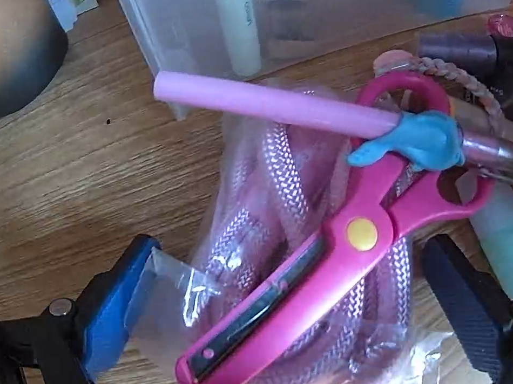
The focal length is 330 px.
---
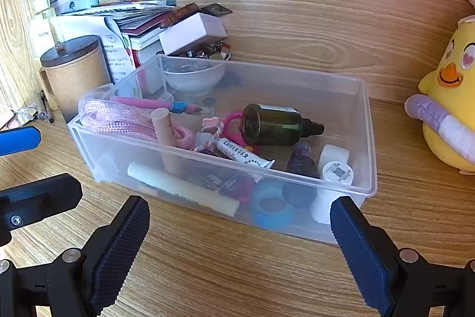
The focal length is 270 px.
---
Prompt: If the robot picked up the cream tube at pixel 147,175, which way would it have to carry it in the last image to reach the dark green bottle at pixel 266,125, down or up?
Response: up

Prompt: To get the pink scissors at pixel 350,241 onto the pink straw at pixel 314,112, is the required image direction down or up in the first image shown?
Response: up

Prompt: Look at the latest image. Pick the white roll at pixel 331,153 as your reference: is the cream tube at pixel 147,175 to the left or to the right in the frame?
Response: left

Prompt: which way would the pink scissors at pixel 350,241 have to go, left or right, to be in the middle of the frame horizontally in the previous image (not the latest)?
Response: left

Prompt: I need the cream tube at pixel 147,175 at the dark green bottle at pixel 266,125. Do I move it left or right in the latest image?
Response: right

